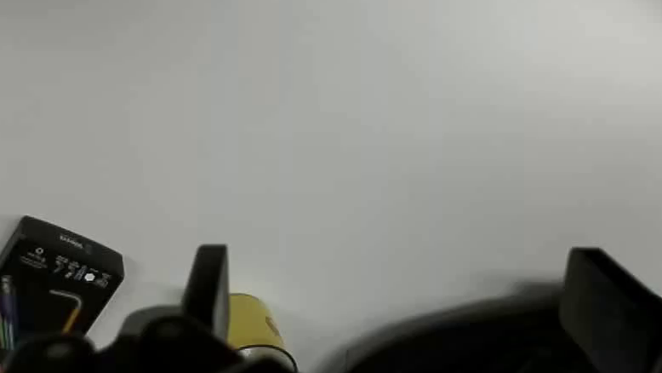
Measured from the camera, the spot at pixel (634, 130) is 28 inches away.
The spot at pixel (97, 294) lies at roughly 21 inches from the camera.
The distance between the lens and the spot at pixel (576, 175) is 28 inches.
